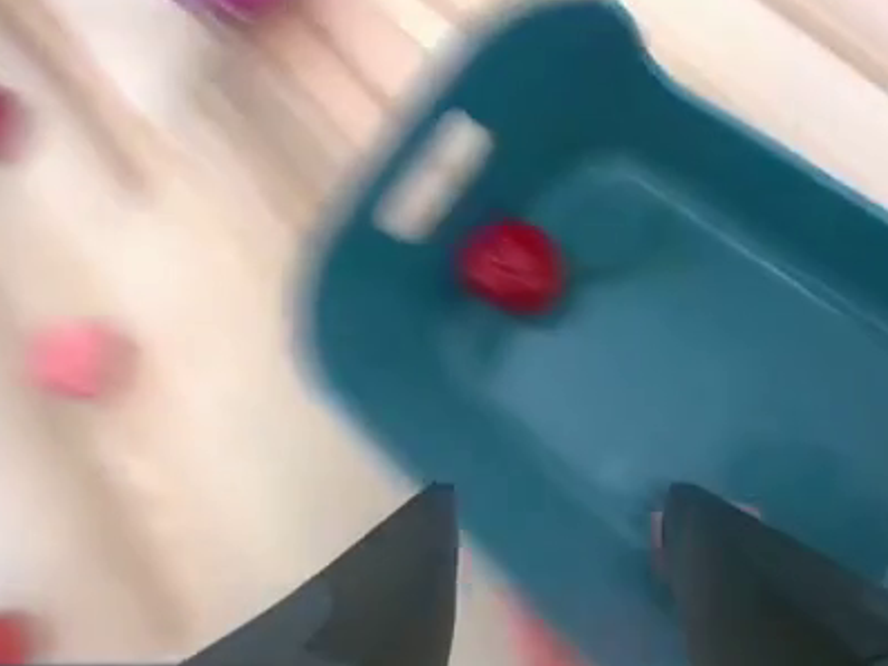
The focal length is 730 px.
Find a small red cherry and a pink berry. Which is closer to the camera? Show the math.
Small red cherry: at (511, 258), depth ≈ 19.3 cm
Pink berry: at (83, 351), depth ≈ 25.0 cm
Compare the depths: 19.3 < 25.0
Closer: small red cherry
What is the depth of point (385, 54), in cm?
24.1
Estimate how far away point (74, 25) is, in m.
0.299
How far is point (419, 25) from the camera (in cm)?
23.8
